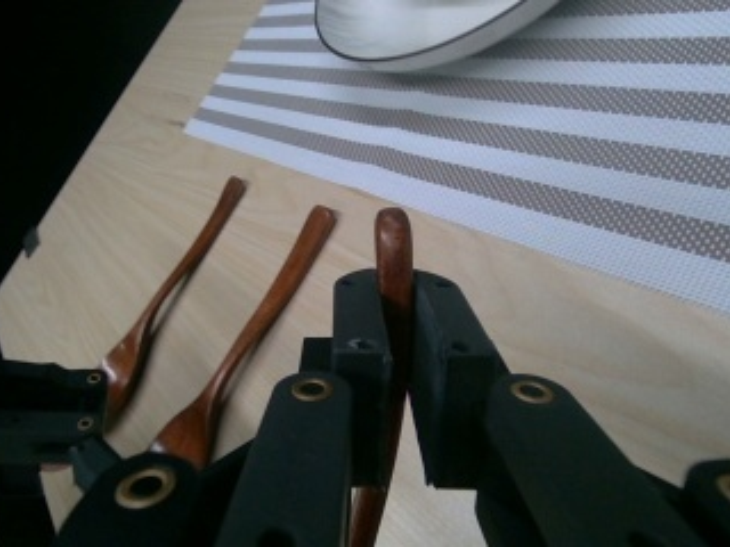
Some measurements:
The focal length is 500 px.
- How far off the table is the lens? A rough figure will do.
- 17 centimeters
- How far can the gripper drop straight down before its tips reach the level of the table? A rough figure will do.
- 8 centimeters
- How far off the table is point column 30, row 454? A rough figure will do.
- 8 centimeters
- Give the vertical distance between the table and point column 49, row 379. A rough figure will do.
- 8 centimeters
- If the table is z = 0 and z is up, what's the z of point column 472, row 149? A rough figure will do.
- 0 centimeters
